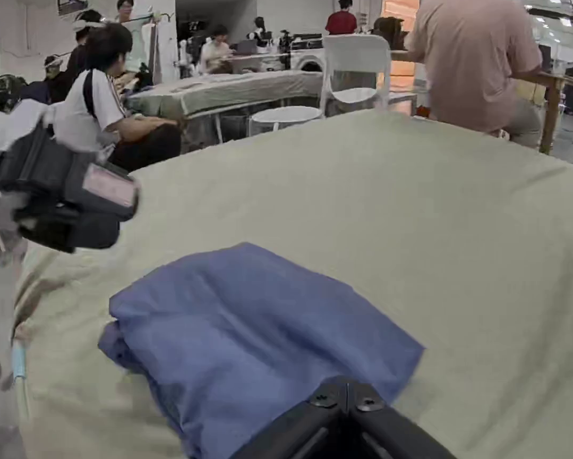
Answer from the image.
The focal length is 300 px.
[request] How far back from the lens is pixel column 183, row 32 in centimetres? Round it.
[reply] 476 centimeters
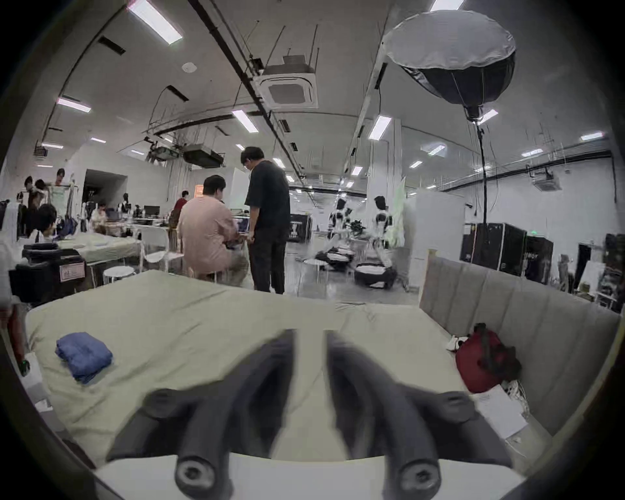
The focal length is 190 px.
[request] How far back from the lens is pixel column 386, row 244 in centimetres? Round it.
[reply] 299 centimeters
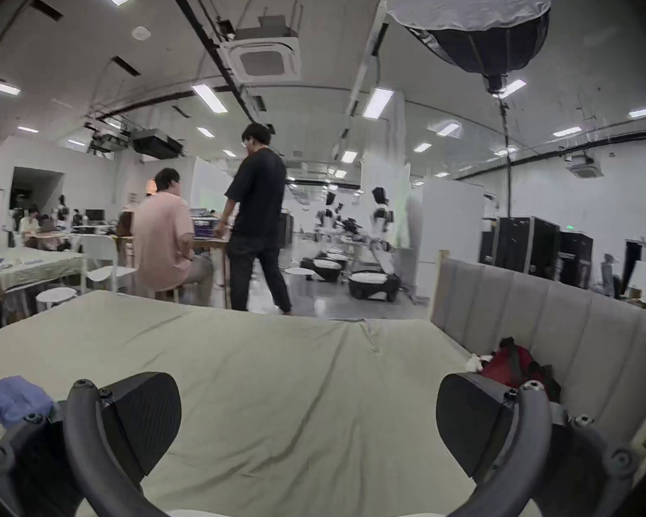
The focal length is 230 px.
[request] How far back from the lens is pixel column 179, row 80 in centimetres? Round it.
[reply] 388 centimeters
